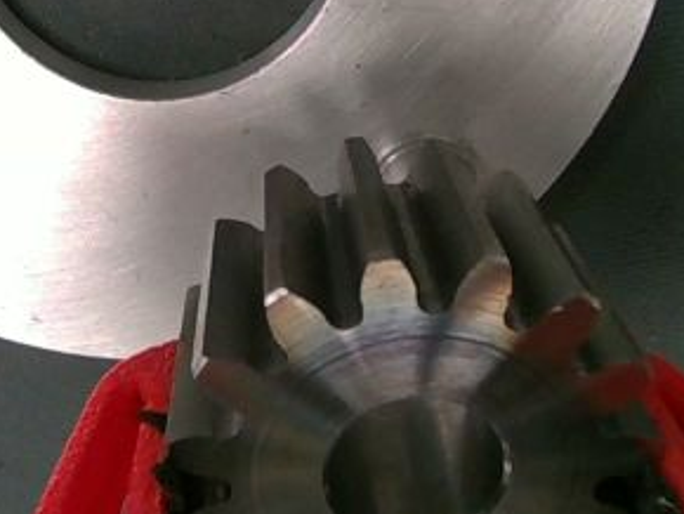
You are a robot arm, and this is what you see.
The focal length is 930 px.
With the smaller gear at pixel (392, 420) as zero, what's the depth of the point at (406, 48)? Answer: Roughly 4.2cm.
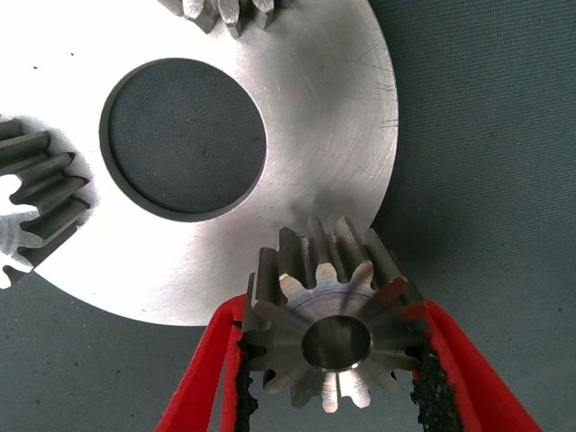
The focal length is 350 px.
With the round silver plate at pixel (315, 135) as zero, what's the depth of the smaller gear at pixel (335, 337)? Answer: Roughly -3.2cm.
